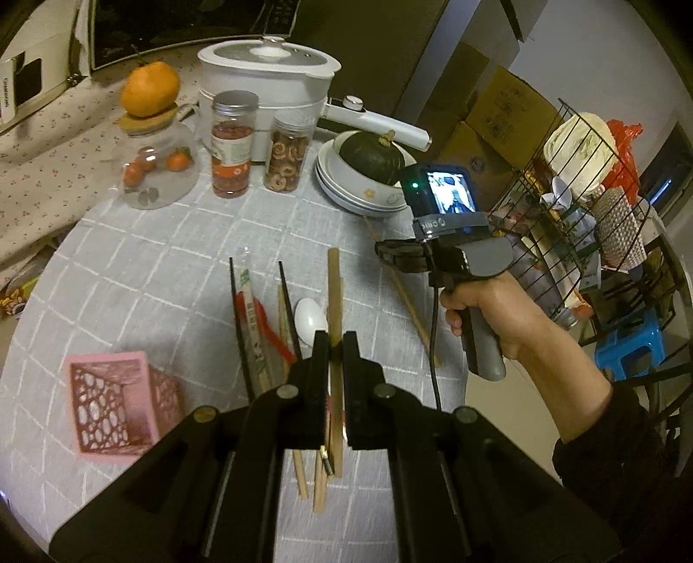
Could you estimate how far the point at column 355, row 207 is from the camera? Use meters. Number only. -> 0.382
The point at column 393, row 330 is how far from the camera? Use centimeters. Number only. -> 32.0
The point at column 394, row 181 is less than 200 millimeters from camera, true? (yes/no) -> No.
